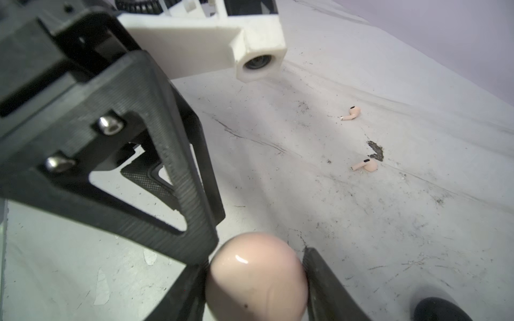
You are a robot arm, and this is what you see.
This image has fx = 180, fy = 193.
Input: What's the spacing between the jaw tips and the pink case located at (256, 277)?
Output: Around 22 millimetres to the pink case located at (256, 277).
